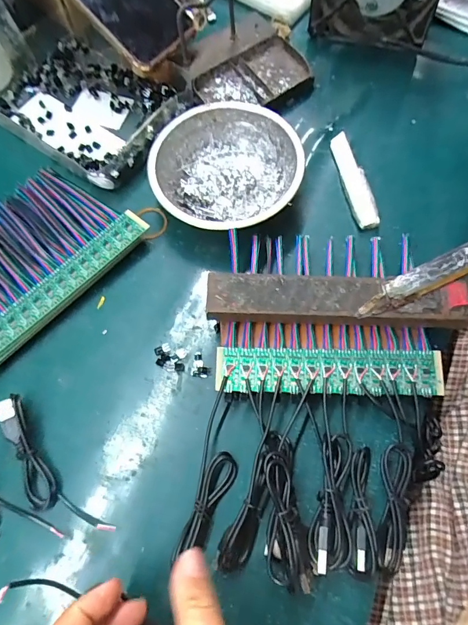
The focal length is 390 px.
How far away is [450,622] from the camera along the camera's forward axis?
0.30m

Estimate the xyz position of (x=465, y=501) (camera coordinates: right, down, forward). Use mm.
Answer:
(202, 165, 328)

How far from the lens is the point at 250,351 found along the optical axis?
0.29m

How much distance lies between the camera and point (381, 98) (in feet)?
1.31

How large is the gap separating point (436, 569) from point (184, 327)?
295 millimetres

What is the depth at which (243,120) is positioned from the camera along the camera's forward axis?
14.45 inches

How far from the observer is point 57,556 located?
0.863 ft

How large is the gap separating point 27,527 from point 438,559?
327mm

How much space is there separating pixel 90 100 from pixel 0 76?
98 mm

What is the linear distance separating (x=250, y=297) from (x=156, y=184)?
0.428 ft

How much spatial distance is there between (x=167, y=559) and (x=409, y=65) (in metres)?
0.49

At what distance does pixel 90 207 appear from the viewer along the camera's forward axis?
366 mm

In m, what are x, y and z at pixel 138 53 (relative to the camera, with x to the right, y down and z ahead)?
(-0.089, -0.241, 0.384)

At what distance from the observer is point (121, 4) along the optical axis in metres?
0.38

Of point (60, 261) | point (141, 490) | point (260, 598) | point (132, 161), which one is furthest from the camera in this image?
point (132, 161)

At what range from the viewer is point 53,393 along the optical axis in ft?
1.01

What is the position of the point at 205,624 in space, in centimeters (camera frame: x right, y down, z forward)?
(-1.4, 15.1, 18.3)

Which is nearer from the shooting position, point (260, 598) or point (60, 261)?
point (260, 598)

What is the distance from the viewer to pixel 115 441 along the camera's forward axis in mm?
293

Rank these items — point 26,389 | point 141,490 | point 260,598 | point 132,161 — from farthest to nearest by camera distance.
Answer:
point 132,161, point 26,389, point 141,490, point 260,598

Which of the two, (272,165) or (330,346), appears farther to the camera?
(272,165)

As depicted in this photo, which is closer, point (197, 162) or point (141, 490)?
point (141, 490)

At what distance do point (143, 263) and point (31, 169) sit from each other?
15.5 cm
